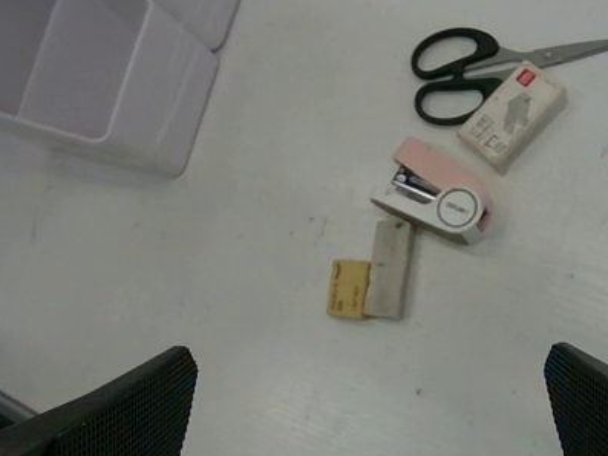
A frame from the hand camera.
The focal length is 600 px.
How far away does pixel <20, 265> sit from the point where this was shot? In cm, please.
about 48 cm

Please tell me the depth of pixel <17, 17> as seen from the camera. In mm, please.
about 407 mm

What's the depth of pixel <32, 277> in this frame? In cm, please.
about 47 cm

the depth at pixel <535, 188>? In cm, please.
about 31 cm

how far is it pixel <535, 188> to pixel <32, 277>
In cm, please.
about 36 cm

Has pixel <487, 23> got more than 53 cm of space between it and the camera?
no

